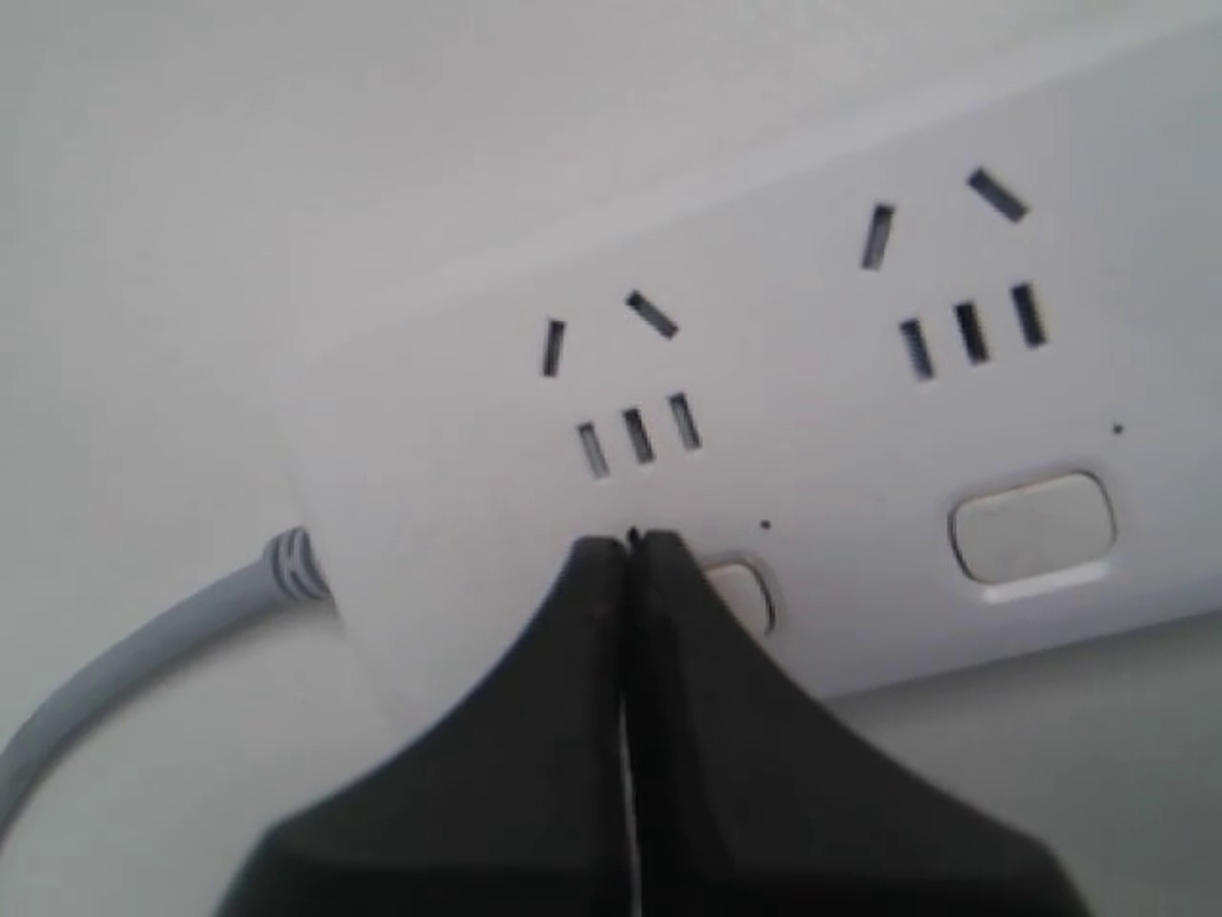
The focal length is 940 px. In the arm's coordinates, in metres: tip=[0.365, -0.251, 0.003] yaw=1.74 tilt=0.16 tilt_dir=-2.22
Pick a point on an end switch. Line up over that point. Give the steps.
End switch: pixel (745, 595)
Going straight down, the gripper lands at: (641, 556)
Offset right in the picture ~ 0.016 m
Offset up in the picture ~ 0.005 m (measured parallel to the ground, though from here the point appears below the landing spot)
Picture right, in the arm's axes = (cos(yaw), sin(yaw)) = (cos(1.74), sin(1.74)) = (-0.168, 0.986)
Picture up, in the arm's axes = (-sin(yaw), cos(yaw)) = (-0.986, -0.168)
Move = offset right * picture right + offset up * picture up = 0.016 * (-0.168, 0.986) + 0.005 * (-0.986, -0.168) = (-0.008, 0.015) m
Goal = tip + move = (0.365, -0.251) + (-0.008, 0.015) = (0.357, -0.236) m
Distance to move = sqrt((-0.008)**2 + 0.015**2) = 0.017 m
Lined up before moving (within 0.02 m)? 0.017 < 0.02, so yes
